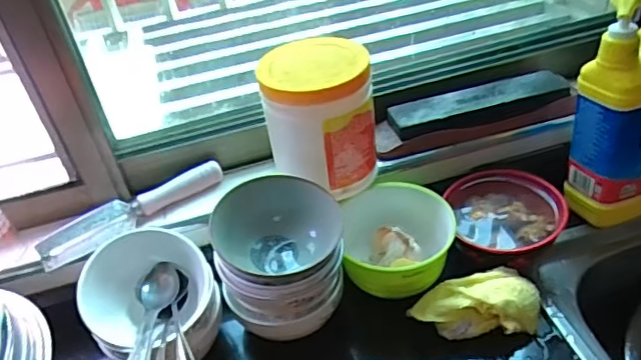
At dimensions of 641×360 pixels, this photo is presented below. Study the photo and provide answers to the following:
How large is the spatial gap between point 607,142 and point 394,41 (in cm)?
47.0

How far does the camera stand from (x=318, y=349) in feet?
2.020

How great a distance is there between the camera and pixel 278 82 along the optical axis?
523 mm

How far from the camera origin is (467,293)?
517 mm

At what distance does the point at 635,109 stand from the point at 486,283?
219 mm

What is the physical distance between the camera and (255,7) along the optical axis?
1099 mm

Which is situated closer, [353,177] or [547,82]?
[353,177]

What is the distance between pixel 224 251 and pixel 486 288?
0.794 ft

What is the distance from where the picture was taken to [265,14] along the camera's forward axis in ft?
3.628

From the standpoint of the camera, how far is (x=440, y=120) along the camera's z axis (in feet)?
1.995

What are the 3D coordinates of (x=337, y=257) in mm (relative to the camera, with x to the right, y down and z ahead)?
(14, 68, 488)

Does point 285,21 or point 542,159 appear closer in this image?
point 542,159

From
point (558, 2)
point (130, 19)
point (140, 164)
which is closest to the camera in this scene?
point (140, 164)

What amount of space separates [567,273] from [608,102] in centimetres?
18.5

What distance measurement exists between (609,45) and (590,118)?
7.6cm

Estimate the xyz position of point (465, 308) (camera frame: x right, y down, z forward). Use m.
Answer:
(0.132, 0.117, 0.512)

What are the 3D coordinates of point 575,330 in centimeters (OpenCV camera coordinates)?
(24.0, 14.2, 52.8)

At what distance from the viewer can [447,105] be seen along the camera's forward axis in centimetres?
62.6

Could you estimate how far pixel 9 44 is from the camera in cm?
48.8

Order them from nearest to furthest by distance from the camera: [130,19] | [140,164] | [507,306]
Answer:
[507,306]
[140,164]
[130,19]

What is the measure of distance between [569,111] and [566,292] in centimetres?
19.1

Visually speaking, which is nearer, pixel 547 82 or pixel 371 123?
pixel 371 123

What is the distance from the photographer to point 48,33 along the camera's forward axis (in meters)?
0.499
